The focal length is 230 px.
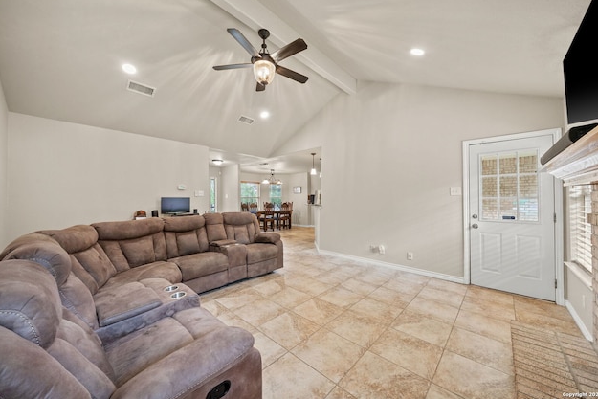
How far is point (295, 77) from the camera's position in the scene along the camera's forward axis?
302 cm

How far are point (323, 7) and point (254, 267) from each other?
3405 millimetres

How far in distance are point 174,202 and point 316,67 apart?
13.1 ft

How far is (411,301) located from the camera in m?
2.89

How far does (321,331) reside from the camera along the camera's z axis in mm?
2262

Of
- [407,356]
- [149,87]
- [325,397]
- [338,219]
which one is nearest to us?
[325,397]

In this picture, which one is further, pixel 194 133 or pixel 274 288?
pixel 194 133

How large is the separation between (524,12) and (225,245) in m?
3.83

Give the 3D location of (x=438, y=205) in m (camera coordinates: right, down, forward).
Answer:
(2.17, 0.09, 3.67)

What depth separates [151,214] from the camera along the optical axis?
4.88 metres

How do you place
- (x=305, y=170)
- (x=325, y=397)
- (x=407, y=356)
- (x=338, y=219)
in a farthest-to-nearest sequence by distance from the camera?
(x=305, y=170)
(x=338, y=219)
(x=407, y=356)
(x=325, y=397)

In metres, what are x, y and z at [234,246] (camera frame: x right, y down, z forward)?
(-0.96, 0.70, 3.50)

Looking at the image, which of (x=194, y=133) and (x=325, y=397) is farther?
(x=194, y=133)

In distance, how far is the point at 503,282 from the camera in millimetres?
3151

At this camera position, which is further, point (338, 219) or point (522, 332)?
point (338, 219)

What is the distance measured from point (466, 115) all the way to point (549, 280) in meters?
2.35

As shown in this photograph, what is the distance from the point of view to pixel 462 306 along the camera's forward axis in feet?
9.06

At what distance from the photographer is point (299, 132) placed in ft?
19.2

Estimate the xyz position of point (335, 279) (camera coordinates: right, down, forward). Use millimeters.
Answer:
(559, 1244, 3625)

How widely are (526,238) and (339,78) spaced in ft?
11.8

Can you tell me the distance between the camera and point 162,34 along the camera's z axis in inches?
117

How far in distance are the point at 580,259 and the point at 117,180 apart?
6782 mm

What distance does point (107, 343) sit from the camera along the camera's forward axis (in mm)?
1415
